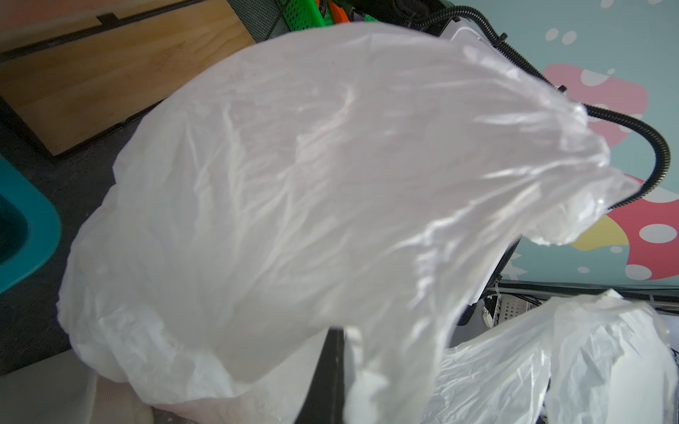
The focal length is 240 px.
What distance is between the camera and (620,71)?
0.41 metres

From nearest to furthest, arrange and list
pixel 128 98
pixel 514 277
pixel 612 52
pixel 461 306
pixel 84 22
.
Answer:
pixel 461 306
pixel 84 22
pixel 128 98
pixel 612 52
pixel 514 277

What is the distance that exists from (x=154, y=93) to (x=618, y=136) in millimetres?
772

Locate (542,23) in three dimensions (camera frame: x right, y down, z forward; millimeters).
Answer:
(366, -313, 437)

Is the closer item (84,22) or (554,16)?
(84,22)

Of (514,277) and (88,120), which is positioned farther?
(514,277)

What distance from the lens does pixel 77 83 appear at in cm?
24.3

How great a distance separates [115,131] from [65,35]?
0.16 m

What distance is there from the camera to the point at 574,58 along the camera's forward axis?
1.427 feet

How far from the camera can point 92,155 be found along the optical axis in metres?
0.25

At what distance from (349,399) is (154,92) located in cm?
36.3

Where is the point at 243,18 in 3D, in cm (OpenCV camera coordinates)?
(-16.3, -28.1, 38.2)

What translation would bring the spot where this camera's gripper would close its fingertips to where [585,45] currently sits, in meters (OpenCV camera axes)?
(0.429, -0.315, 0.325)

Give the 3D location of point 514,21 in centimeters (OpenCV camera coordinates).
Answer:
(32.8, -33.2, 45.7)

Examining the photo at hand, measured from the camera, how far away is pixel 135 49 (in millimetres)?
277

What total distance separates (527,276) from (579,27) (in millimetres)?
589

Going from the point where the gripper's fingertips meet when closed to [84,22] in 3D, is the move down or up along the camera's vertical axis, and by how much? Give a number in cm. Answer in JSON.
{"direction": "up", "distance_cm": 15.3}

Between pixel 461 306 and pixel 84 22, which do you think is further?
pixel 84 22

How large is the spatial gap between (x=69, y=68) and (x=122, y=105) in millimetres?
47

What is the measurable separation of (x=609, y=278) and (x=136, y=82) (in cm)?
99.7

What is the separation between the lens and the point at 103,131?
0.26m

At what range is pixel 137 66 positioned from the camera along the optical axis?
0.28 meters

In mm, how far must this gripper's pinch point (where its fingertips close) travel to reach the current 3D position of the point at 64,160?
329

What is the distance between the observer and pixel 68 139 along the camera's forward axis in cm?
23.5

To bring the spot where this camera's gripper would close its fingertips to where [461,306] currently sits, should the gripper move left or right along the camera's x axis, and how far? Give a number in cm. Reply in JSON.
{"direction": "right", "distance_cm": 4.1}

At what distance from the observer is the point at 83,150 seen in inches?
9.76

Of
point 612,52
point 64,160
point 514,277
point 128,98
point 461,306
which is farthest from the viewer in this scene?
point 514,277
